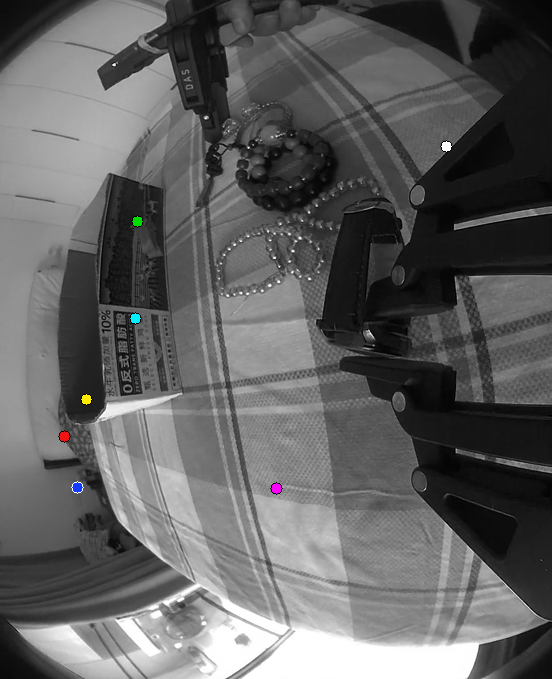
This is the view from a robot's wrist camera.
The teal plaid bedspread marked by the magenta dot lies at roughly 6.7 inches from the camera.
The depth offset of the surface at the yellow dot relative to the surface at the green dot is 2.3 inches.
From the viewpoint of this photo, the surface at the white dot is 3.9 inches away.
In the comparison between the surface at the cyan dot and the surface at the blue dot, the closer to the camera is the surface at the cyan dot.
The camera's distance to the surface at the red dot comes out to 54.6 inches.
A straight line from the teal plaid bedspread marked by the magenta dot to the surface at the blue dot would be 98.9 inches long.
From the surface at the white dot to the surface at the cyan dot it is 11.0 inches.
